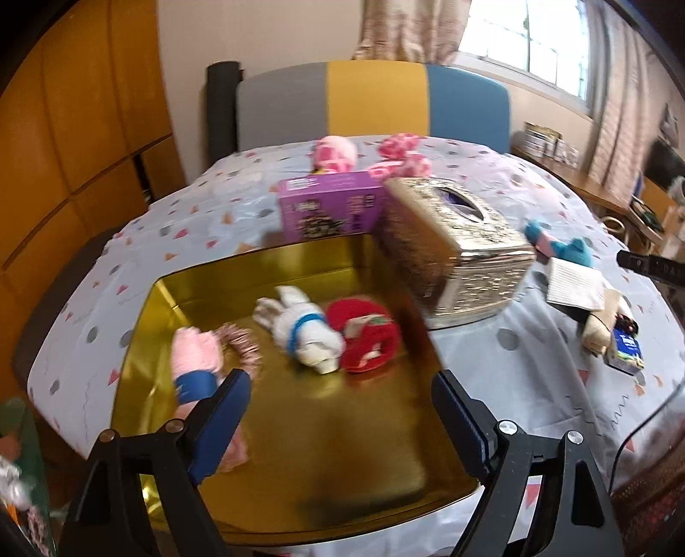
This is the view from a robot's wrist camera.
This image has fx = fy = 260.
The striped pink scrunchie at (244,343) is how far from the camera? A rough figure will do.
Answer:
9 inches
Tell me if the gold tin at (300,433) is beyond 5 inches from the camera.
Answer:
yes
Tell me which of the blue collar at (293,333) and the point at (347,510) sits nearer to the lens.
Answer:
the point at (347,510)
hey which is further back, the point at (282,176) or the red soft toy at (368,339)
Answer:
the point at (282,176)
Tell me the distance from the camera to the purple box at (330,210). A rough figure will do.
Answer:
12 inches
